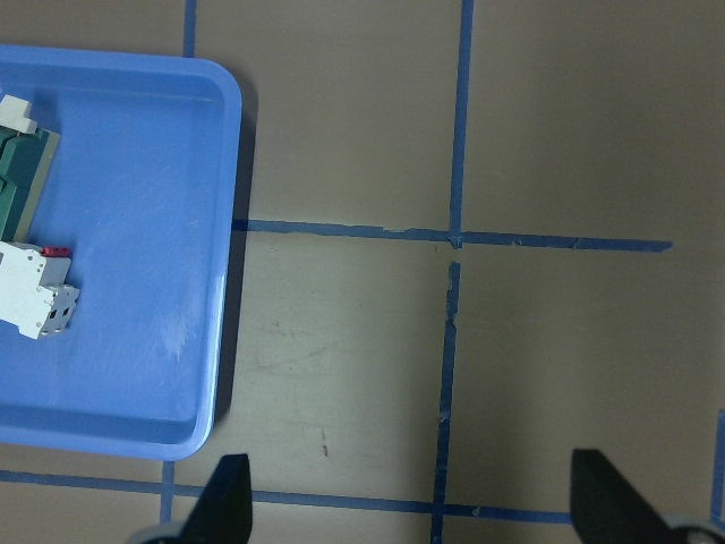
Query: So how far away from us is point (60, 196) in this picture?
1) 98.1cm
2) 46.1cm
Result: 2
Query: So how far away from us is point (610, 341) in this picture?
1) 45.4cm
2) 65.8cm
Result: 1
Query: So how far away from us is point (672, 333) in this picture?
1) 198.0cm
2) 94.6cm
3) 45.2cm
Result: 3
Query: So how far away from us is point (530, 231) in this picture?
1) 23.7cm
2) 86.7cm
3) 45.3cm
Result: 3
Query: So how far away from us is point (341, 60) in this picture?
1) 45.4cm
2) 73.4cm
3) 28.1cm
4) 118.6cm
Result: 1
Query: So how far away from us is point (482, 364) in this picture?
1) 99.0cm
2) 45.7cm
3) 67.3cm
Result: 2
